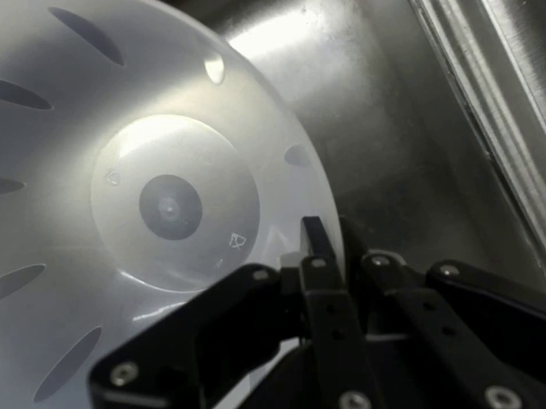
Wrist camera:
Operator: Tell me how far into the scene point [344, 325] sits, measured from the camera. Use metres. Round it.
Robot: ~0.09 m
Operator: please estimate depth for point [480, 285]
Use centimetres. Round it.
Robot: ~11 cm
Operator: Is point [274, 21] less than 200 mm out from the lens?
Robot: No
